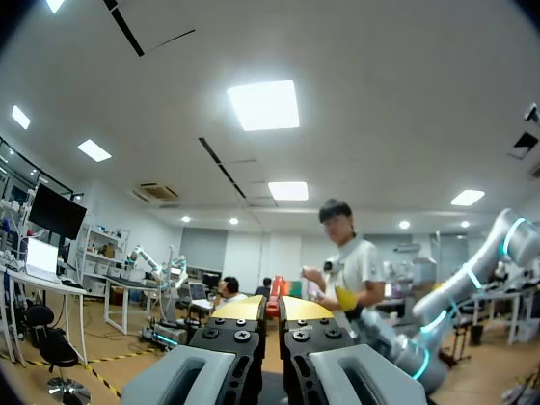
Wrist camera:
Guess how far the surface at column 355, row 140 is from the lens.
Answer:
Around 2103mm
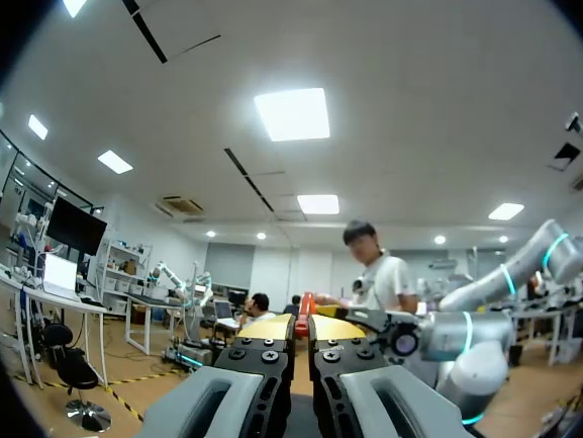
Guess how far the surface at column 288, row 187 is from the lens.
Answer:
Around 3034mm
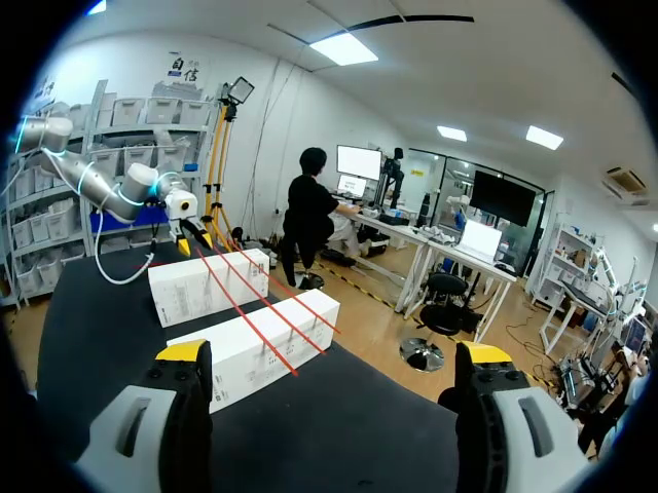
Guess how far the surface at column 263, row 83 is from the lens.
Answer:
Around 2020mm
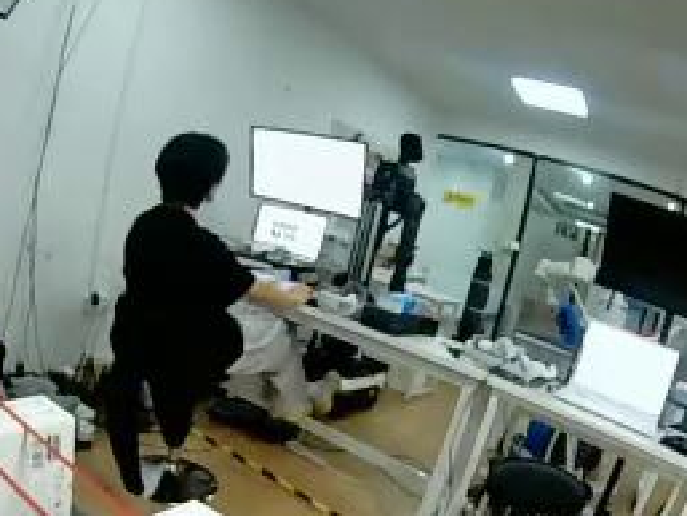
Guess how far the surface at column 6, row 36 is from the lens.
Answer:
Around 2145mm
